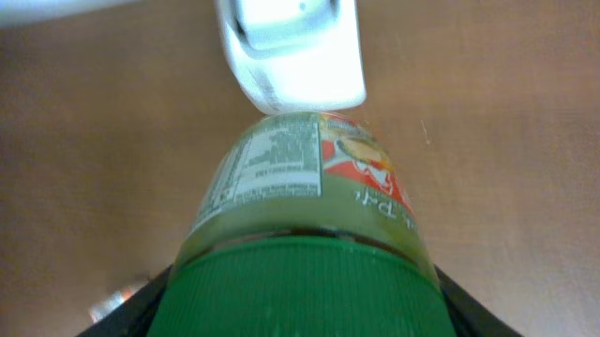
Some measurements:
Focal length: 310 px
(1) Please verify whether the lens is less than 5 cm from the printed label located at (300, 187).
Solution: no
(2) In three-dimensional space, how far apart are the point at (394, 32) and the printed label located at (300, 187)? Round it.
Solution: Approximately 22 cm.
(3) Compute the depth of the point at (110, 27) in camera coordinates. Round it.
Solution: Around 33 cm.
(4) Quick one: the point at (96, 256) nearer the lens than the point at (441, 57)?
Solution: no
